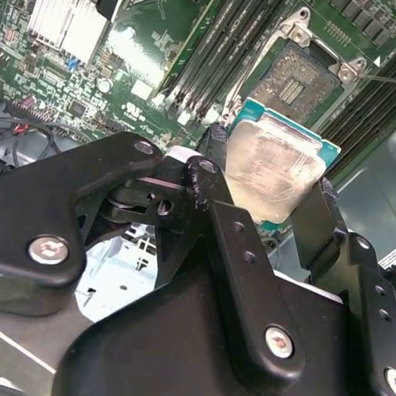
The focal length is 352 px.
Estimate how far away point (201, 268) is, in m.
0.080
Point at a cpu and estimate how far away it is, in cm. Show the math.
Pixel: (268, 170)
Opposite edges: (226, 143), (307, 190)
Apparent size = sqrt((307 - 226)^2 + (190 - 143)^2) = 94 px
Real size: about 4.0 cm
Depth = focal length * real size / apparent size = 352 * 4.0 / 94 = 15.0 cm
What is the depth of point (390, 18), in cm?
24.1
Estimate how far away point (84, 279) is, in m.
0.289
